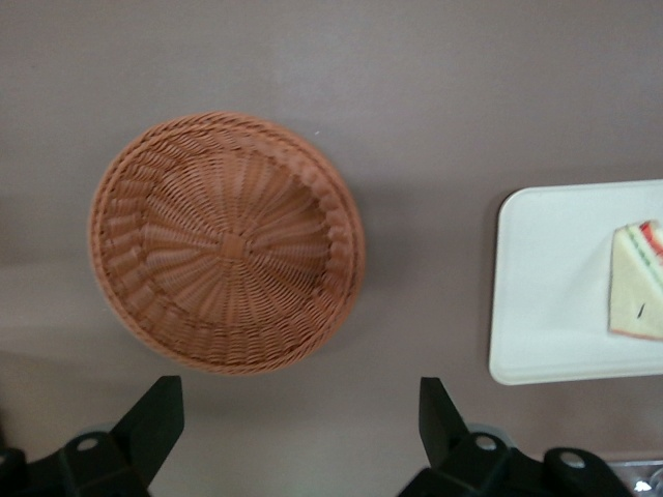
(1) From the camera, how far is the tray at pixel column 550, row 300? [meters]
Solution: 0.516m.
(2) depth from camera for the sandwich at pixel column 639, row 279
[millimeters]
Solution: 509mm.
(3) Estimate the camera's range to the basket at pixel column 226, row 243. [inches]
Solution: 18.7in.
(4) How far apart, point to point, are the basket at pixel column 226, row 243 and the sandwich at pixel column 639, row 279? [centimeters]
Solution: 52.0cm.
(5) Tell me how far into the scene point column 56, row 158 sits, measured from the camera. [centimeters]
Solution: 44.8cm.
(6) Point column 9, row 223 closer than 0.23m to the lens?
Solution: No.
